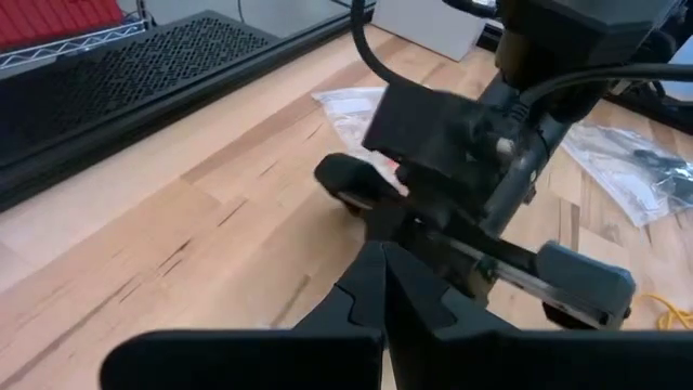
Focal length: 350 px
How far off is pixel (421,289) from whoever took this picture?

0.072 metres

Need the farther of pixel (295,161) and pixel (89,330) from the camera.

pixel (295,161)

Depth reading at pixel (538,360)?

0.035 metres

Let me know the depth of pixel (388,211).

0.203 metres

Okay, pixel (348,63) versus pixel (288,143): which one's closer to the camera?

pixel (288,143)

